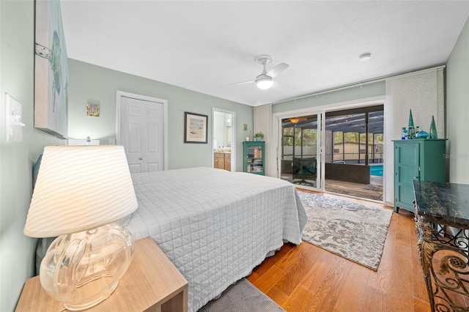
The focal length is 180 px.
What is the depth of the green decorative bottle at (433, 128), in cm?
263.1
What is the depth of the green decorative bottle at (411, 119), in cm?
285.1
